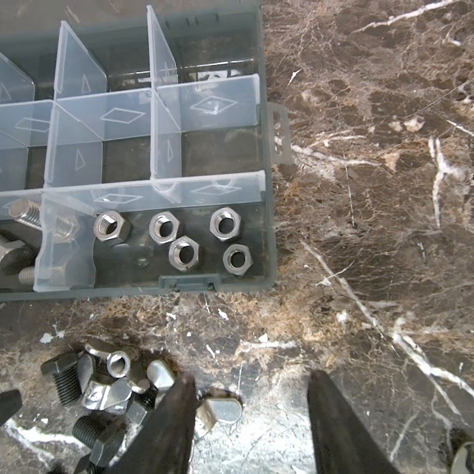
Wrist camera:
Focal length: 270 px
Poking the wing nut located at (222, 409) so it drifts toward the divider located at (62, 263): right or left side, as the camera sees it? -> right
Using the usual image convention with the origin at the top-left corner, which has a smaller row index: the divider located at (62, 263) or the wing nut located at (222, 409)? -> the divider
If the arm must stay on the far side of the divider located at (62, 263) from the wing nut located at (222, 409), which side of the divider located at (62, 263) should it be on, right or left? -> left
